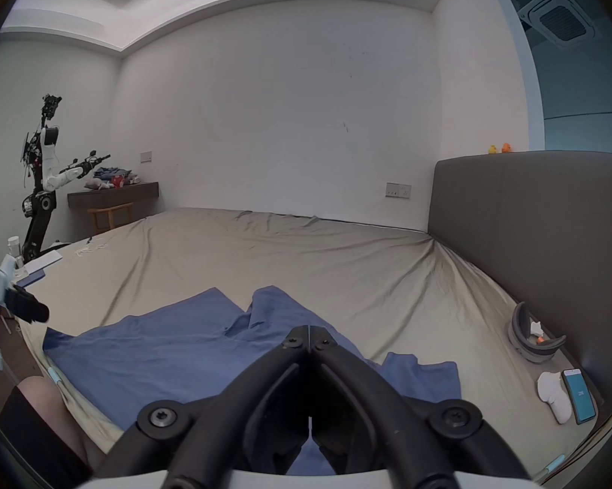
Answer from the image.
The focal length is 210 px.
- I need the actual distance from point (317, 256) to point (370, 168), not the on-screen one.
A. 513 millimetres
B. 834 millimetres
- B
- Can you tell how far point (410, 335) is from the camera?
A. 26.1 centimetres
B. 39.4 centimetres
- B
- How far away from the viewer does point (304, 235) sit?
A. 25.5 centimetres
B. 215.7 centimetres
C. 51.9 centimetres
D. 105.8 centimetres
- D
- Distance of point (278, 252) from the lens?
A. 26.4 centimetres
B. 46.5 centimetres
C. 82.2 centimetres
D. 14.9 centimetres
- C
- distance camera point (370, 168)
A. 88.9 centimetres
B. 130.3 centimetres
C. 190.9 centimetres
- B
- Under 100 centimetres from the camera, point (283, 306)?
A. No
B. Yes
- B
